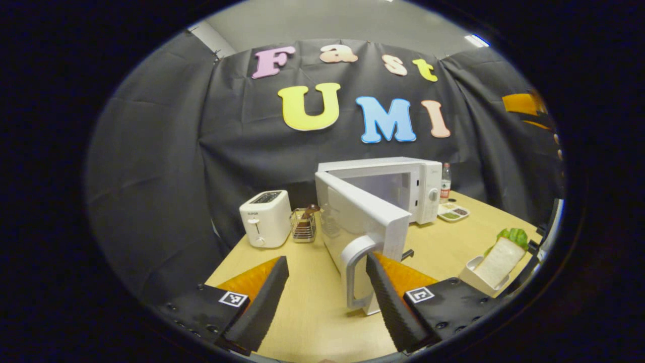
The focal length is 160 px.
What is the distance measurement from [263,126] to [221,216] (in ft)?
2.147

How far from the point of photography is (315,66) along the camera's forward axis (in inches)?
29.69

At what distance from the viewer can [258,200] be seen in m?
0.566

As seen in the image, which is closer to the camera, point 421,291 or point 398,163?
point 421,291

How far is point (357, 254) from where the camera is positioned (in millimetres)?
152

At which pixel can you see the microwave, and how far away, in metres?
[403,186], 0.550 metres

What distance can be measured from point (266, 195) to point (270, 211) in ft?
0.512

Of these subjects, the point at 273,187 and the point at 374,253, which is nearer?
the point at 374,253

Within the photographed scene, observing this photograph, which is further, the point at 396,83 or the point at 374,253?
the point at 396,83

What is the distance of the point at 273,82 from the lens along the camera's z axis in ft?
2.458

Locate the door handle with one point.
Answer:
[355, 272]

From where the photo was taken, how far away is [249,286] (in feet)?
0.274

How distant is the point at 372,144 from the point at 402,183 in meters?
0.386

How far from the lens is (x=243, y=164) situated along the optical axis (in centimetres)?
78.4

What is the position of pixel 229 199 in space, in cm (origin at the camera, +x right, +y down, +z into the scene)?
(-54.8, 10.3, 82.0)

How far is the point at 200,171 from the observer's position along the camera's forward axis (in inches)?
27.66

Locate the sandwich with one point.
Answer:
[499,254]

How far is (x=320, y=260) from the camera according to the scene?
0.444 m

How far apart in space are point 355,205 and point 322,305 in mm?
289

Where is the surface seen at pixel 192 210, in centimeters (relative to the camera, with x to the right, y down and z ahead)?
(-67.6, 15.3, 61.4)

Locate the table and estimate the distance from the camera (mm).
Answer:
[443, 242], 400 mm
